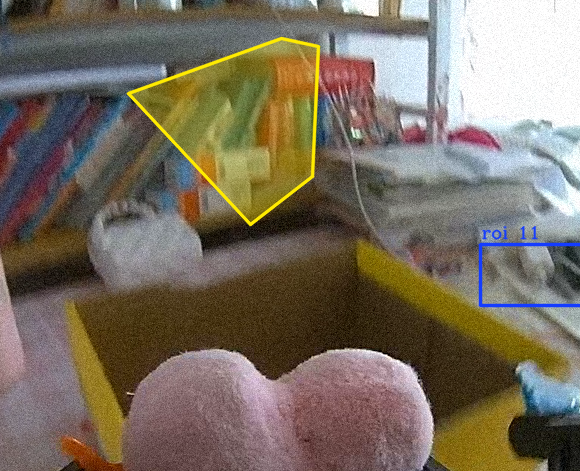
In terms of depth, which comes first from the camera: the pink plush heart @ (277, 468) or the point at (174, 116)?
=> the pink plush heart @ (277, 468)
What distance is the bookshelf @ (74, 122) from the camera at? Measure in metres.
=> 0.704 m
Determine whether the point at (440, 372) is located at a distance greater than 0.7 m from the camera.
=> no
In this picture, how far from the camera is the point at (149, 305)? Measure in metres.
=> 0.383 m
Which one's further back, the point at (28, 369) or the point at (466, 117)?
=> the point at (466, 117)
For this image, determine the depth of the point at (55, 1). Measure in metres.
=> 0.644 m
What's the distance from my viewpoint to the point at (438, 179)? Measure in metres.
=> 0.713 m
